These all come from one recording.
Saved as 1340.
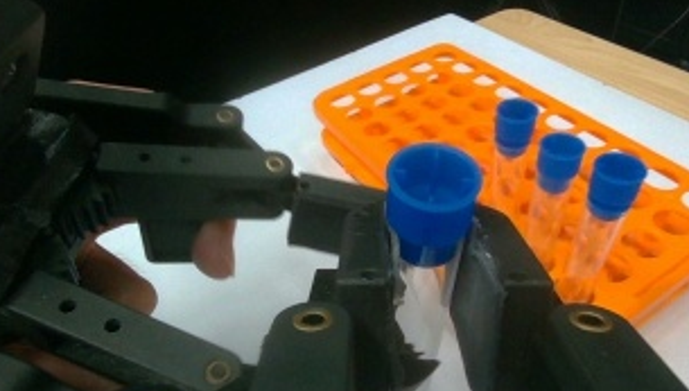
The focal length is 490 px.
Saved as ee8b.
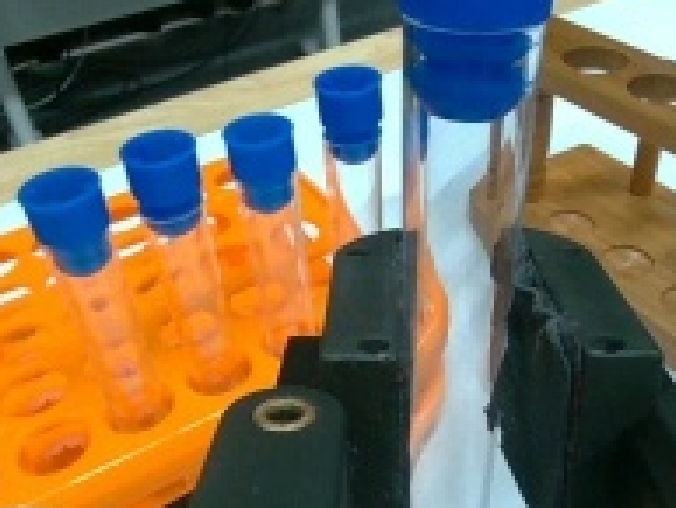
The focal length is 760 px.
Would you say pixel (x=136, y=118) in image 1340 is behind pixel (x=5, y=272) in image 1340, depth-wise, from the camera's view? Yes.
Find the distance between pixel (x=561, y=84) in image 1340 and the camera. About 40.5 centimeters.
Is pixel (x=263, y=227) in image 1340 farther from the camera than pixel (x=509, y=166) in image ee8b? Yes.
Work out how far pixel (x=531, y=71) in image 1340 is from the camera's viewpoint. About 42.5 centimeters.
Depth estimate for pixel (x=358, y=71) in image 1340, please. About 46.6 centimeters.
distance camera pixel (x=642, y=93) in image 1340 About 41.2 centimeters.
